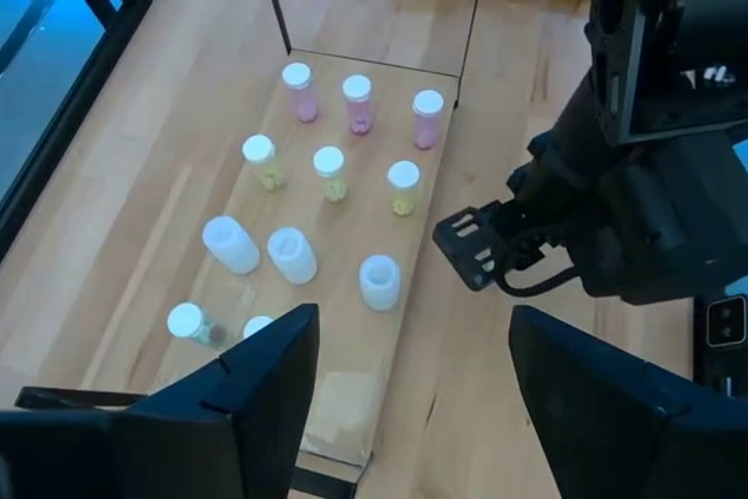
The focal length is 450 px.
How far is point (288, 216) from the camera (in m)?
0.441
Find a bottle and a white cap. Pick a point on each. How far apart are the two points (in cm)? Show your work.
Bottle: pixel (297, 71), depth ~ 42.8 cm
White cap: pixel (430, 99), depth ~ 41.1 cm
Gap in the image plane ~ 12.9 cm
Depth gap = 42.8 - 41.1 = 1.7 cm
Total distance = sqrt(gap in the image plane**2 + depth gap**2) = sqrt(12.9**2 + 1.7**2) = 13.0 cm
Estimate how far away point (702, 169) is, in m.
0.194
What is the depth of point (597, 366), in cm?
7.3
